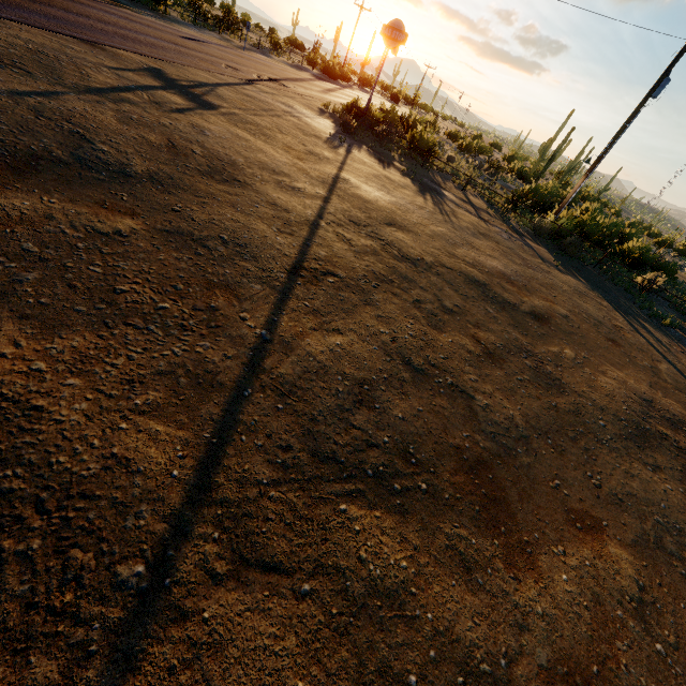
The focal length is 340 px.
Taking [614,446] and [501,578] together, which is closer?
[501,578]

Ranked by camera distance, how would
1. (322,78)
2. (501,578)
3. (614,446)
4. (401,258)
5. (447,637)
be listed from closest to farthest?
(447,637) → (501,578) → (614,446) → (401,258) → (322,78)

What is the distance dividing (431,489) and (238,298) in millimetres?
3177

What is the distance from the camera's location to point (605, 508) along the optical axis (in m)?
4.25

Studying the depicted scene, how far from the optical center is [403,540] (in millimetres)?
2938

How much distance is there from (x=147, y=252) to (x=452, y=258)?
6781 mm

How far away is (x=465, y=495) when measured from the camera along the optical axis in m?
3.55

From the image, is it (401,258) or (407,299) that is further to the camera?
(401,258)

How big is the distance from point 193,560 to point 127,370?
1.71m

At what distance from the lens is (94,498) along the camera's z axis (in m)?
2.29

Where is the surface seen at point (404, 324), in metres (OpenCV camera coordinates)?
(0.99, -0.30, 5.48)

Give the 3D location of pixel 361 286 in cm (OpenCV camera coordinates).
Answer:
(32, -96, 588)

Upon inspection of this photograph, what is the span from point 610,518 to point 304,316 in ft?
14.9

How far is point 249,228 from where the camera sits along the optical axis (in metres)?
5.71

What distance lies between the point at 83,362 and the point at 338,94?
107ft

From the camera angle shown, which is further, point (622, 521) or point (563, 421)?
point (563, 421)

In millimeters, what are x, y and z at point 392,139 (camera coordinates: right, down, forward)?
(2620, -10678, 18031)

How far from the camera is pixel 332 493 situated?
3.00 metres

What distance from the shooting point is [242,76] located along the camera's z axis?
15617 millimetres

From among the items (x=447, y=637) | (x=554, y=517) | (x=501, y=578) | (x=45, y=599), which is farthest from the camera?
(x=554, y=517)

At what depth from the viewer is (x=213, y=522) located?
8.14ft

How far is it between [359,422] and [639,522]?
3.83 m

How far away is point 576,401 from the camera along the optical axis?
5902 mm
